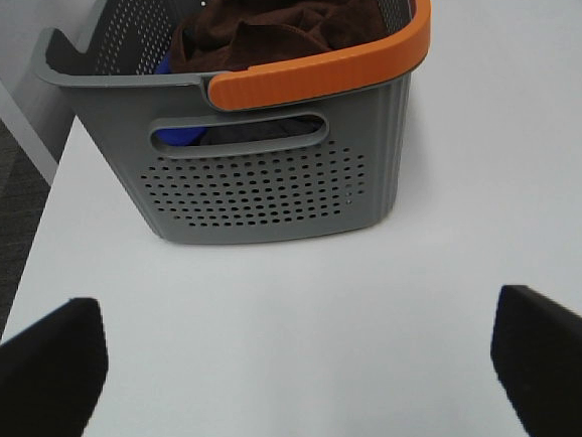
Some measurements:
Q1. What's the camera's distance to the point at (x=344, y=136), in millimeters? Just the number.
A1. 343

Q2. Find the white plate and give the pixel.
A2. White plate not visible

Q3. How far is the dark reddish-brown towel at (x=277, y=22) from where the picture was taken, in millimeters? Just the number.
A3. 529

